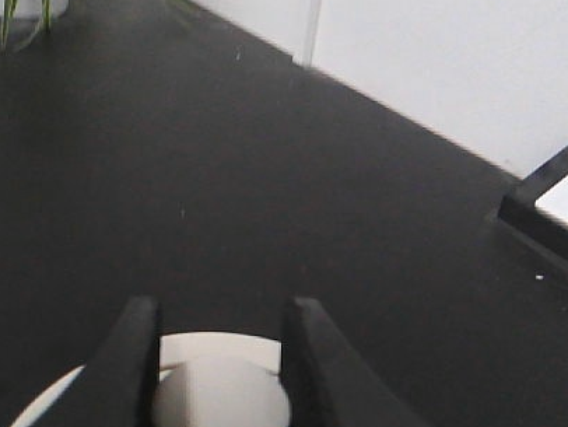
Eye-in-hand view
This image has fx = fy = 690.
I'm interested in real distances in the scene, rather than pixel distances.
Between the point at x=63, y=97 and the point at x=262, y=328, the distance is 42.8 cm.
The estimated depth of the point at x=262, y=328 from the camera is 44.1 cm.
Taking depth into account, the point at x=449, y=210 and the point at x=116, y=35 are 58.4 cm apart.
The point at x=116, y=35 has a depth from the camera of 97.7 cm.
